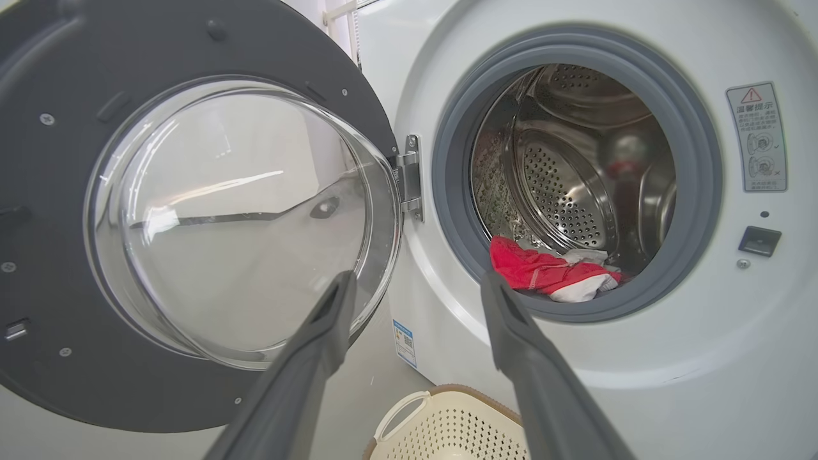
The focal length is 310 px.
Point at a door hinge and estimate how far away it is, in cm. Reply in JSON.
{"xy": [407, 173], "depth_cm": 50.2}
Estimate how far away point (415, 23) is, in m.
0.395
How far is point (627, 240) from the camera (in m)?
0.641
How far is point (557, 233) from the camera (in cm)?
76.1
